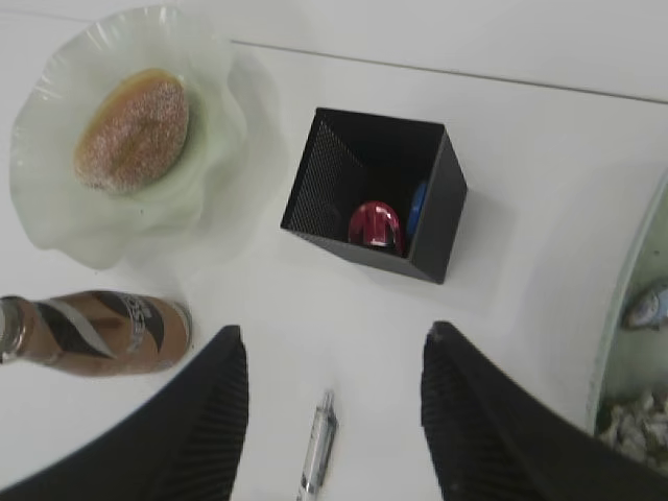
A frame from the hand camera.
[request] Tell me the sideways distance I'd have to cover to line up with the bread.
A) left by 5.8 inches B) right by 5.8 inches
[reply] A) left by 5.8 inches
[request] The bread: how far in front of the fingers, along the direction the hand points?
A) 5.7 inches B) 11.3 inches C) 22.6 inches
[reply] B) 11.3 inches
